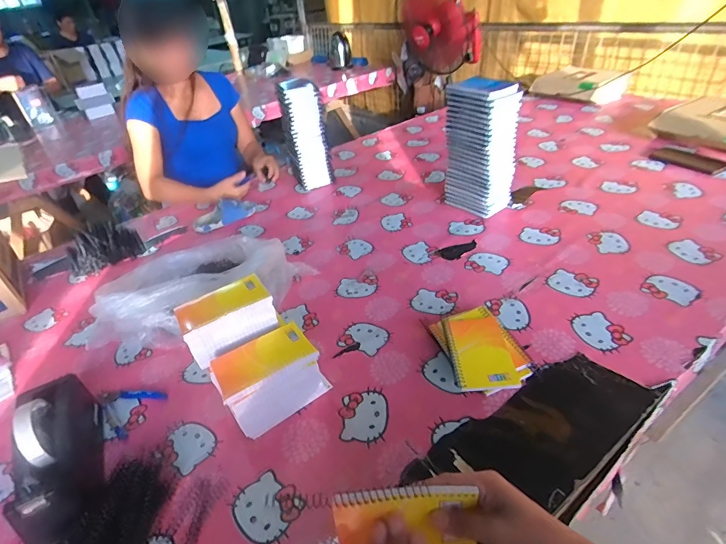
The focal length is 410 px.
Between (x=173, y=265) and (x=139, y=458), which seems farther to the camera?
(x=173, y=265)

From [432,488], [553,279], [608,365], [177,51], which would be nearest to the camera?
[432,488]

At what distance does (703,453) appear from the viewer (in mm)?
1440

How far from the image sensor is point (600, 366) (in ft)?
2.071

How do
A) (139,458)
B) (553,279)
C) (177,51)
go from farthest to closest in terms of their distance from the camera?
(177,51)
(553,279)
(139,458)

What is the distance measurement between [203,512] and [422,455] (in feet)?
0.937

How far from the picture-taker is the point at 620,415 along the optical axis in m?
0.567

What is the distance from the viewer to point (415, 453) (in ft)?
1.767

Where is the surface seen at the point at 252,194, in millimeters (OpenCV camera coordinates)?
(-346, -241, 1255)

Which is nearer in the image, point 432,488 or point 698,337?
point 432,488

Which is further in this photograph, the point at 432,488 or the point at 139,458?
the point at 139,458

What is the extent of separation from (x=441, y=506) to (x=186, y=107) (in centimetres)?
135.9

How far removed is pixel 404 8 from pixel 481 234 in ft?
5.720

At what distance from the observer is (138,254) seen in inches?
40.39

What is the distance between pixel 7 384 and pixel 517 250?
1023 mm

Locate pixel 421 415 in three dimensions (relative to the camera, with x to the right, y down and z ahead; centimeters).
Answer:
(8.3, 20.6, 58.7)

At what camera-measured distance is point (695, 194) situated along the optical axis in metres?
1.046

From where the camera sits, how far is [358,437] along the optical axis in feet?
1.858

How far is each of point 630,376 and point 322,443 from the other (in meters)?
0.460

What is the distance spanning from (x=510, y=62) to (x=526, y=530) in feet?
7.578

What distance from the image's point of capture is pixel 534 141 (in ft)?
4.739

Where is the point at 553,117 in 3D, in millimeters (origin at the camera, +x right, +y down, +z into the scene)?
(729, -594, 1594)

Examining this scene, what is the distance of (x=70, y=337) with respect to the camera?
2.628ft
